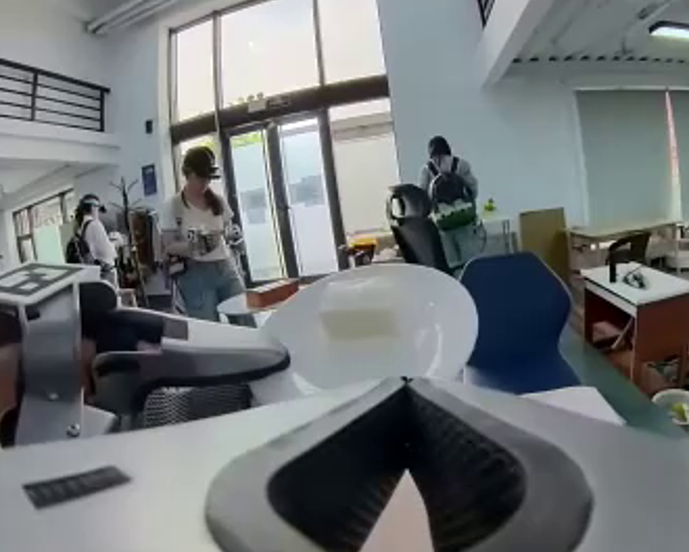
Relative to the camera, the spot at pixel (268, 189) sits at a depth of 422 centimetres.
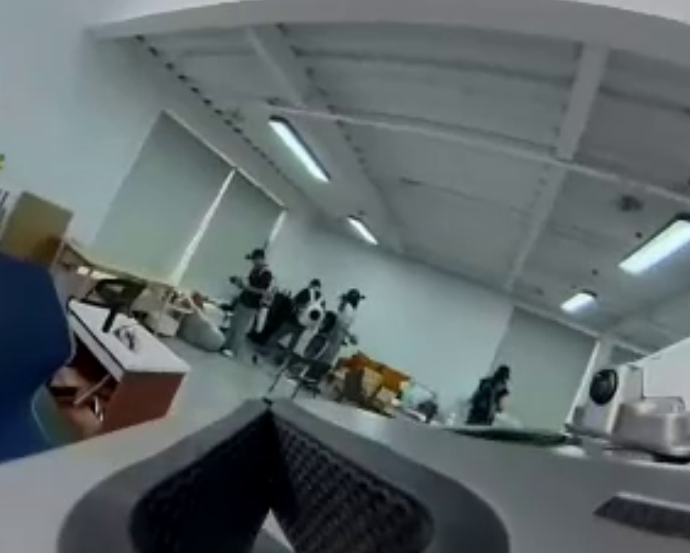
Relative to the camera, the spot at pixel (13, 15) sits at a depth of 176 centimetres.
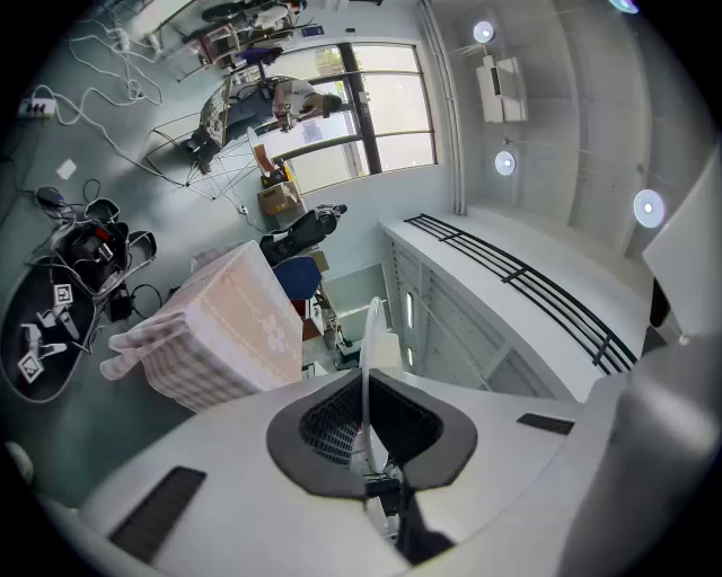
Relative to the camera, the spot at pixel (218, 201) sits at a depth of 137 centimetres.
